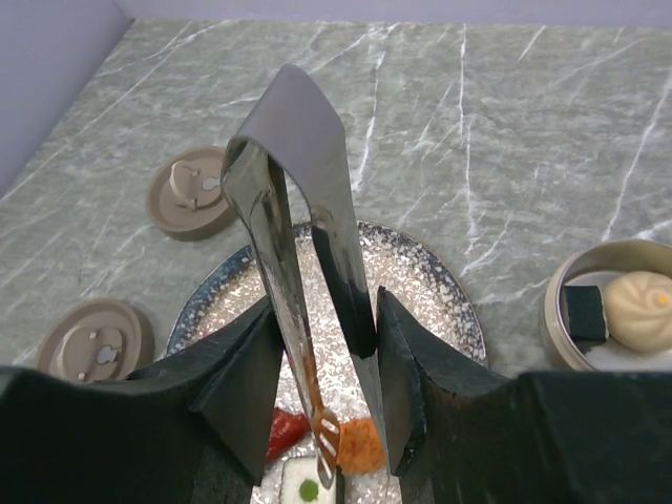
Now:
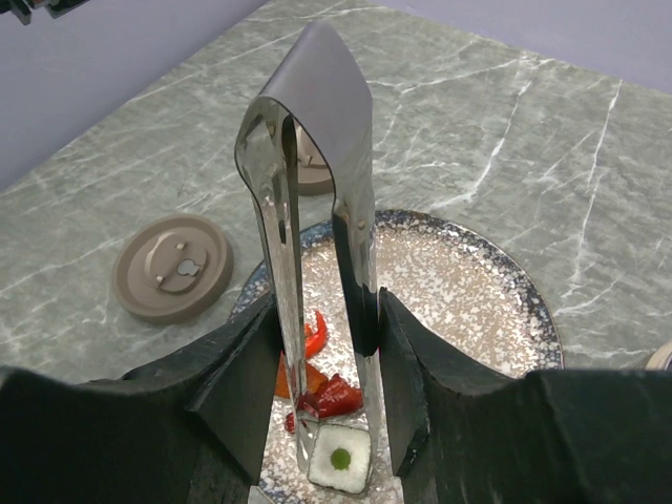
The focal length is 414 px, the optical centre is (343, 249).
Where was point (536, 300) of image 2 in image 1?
[438, 268]
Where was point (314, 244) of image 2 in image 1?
[222, 286]
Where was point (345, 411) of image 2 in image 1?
[293, 442]
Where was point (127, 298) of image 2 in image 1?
hidden
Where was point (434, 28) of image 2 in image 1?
[281, 27]
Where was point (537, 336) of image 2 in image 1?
[449, 302]
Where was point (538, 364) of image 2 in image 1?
[457, 329]
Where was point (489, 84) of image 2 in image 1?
[347, 67]
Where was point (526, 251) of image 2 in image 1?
[422, 221]
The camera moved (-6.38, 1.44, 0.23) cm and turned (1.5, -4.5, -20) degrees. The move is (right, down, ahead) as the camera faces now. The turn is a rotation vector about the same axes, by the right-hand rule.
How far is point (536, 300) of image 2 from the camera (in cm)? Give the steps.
Match in image 1: (438, 268)
Lens distortion: small
Without the rotation = (438, 268) rotated by (-1.5, 4.5, 20) degrees = (458, 317)
Shift in x = 458 - 536 = -78 px
Pixels from centre = 458 - 343 = 115 px
Depth = (focal length * move right - pixels from centre * move ahead) / shift = (414 * (-6.38) - 115 * 0.23) / (-78) = (-2641.32 - 26.45) / (-78) = -2667.77 / (-78) = 34.2 cm
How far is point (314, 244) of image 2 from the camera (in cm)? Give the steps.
Match in image 1: (222, 286)
Lens distortion: small
Without the rotation = (222, 286) rotated by (-1.5, 4.5, 20) degrees = (249, 259)
Shift in x = 249 - 314 = -65 px
Pixels from centre = 249 - 343 = -94 px
Depth = (focal length * move right - pixels from centre * move ahead) / shift = (414 * (-6.38) - (-94) * 0.23) / (-65) = (-2641.32 - (-21.62)) / (-65) = -2619.7 / (-65) = 40.3 cm
